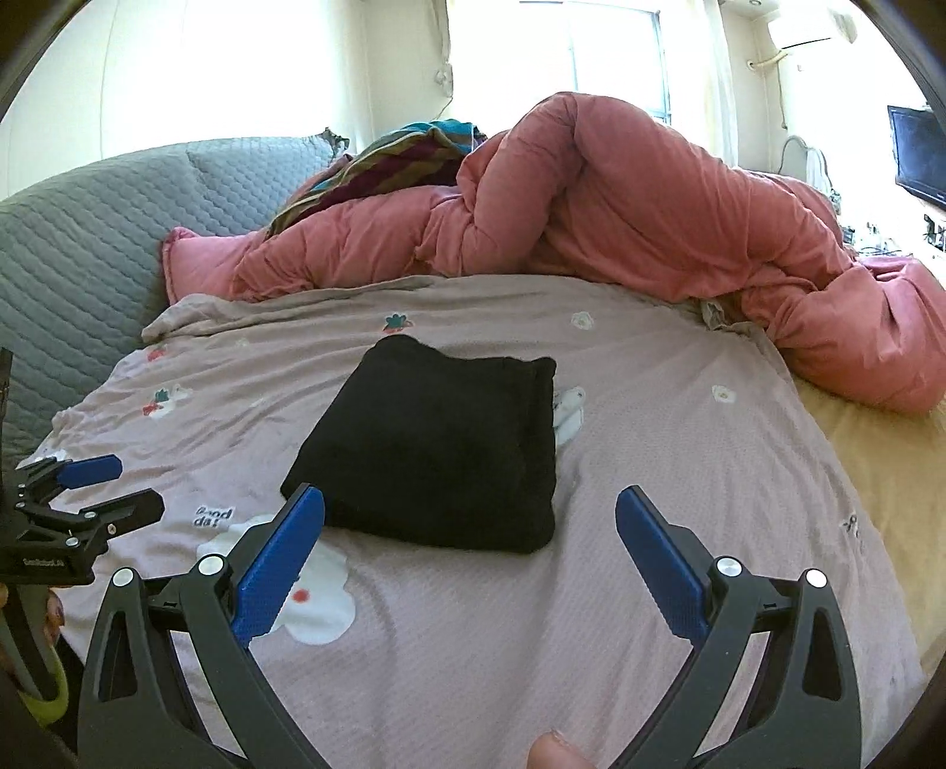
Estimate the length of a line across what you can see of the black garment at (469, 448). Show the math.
Actual size ≈ 19.4 cm
Endpoints: (317, 423), (554, 462)
Size in the image = sqrt((554 - 317)^2 + (462 - 423)^2) = 240 px
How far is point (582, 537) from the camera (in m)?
0.229
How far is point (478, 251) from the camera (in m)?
0.580
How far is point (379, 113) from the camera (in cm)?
225.4
